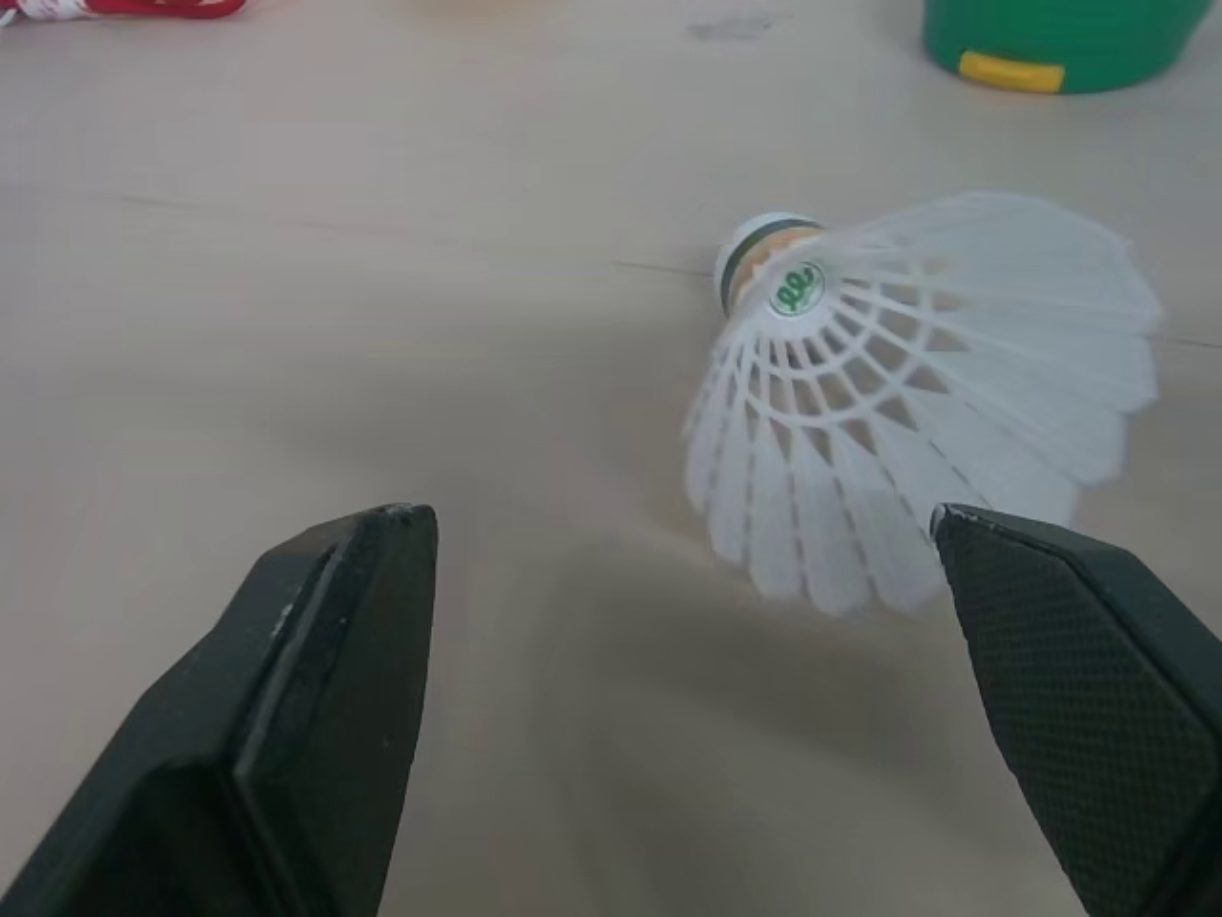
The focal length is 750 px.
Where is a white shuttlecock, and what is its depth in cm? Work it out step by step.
Pixel: (917, 383)
Opposite edges: (683, 424), (1155, 385)
Size in pixels = sqrt((1155 - 683)**2 + (424 - 385)**2) = 474 px
Physical size ~ 8.4 cm
Distance from the camera = focal length * physical size / size in pixels = 750 * 8.4 / 474 = 13.3 cm
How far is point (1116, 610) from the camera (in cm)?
6.7
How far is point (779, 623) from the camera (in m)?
0.115
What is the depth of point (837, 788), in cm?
9.2
